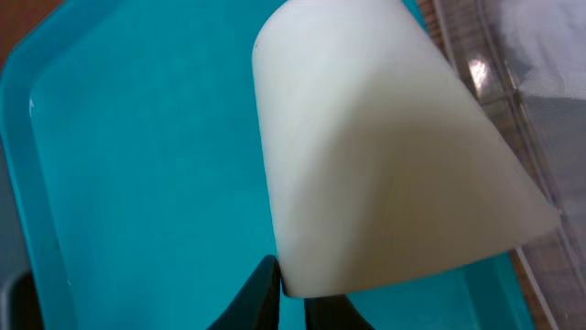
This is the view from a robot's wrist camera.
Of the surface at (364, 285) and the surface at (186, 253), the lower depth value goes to the surface at (364, 285).
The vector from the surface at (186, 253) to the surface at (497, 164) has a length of 170 mm.
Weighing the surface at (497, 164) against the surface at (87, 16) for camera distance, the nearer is the surface at (497, 164).
